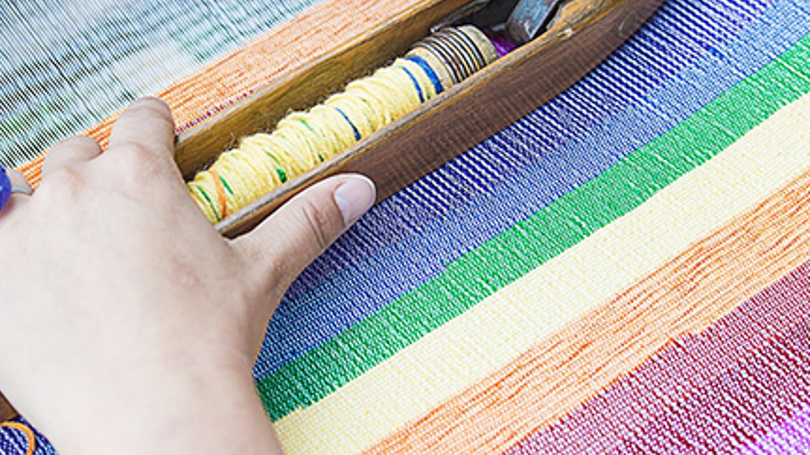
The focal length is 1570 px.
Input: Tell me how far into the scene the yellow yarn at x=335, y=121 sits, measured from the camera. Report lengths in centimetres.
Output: 49.4 centimetres.
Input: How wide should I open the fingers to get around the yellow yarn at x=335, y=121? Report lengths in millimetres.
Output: 15 millimetres.
